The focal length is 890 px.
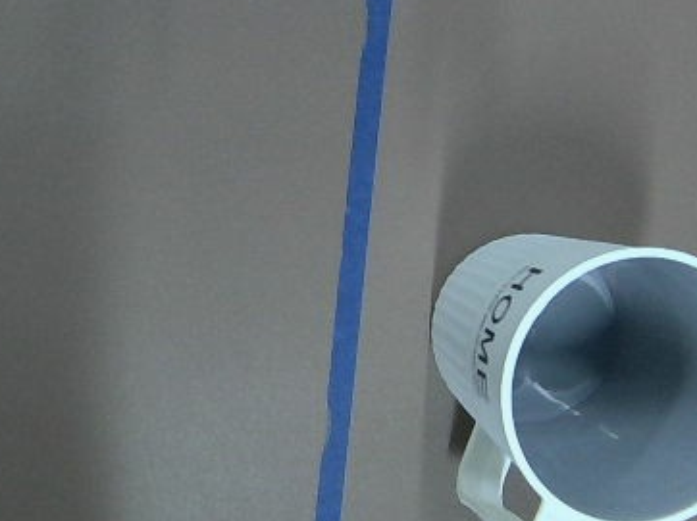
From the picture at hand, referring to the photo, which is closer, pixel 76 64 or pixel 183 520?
pixel 76 64

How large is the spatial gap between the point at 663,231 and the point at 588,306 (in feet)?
0.142

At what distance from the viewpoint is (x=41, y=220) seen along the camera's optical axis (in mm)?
327

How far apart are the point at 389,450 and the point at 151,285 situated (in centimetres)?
11.5

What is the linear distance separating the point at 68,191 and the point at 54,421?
89 millimetres

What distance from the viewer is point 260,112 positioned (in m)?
0.335

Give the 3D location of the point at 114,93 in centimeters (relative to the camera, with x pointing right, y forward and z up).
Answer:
(-8.8, 32.6, 6.3)

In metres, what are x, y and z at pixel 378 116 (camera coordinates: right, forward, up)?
(0.011, 0.343, 0.056)

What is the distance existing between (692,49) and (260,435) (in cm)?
22.8

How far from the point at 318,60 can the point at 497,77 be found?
7.0 cm

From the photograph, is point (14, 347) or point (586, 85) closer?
point (14, 347)

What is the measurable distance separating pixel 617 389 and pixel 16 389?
230 millimetres

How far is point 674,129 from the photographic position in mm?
361

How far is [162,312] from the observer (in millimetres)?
338

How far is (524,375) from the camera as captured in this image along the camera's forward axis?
0.361m

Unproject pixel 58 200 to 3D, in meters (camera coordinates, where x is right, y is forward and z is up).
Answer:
(-0.109, 0.327, 0.022)

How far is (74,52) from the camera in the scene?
0.322 meters

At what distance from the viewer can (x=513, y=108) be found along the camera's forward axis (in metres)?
0.350

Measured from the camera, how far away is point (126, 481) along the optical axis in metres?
0.344

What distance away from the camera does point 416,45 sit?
1.121ft

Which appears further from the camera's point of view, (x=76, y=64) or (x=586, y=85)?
(x=586, y=85)
